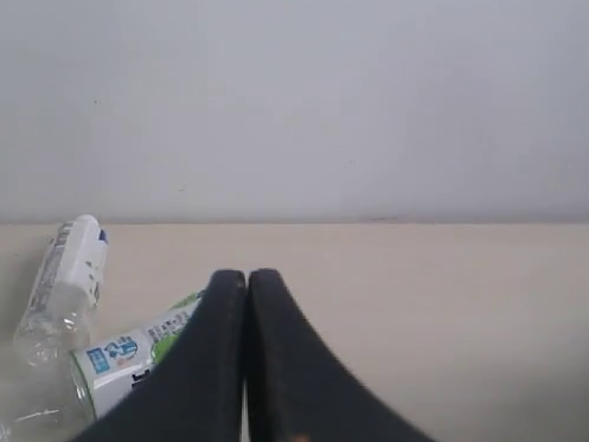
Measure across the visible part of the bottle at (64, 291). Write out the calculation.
True span ≈ 6.1 cm
Endpoints: (35, 281), (96, 303)
Apparent span = √((96 − 35)² + (303 − 281)²) = 65 px
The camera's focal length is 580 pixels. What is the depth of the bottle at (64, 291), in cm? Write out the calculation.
Depth = focal length × true span / apparent span = 580 × 6.1 / 65 = 54.4 cm
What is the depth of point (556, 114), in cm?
66.4
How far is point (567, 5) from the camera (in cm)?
60.1
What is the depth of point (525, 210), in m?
0.73
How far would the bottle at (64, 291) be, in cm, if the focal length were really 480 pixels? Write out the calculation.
Depth = focal length × true span / apparent span = 480 × 6.1 / 65 = 45.0 cm
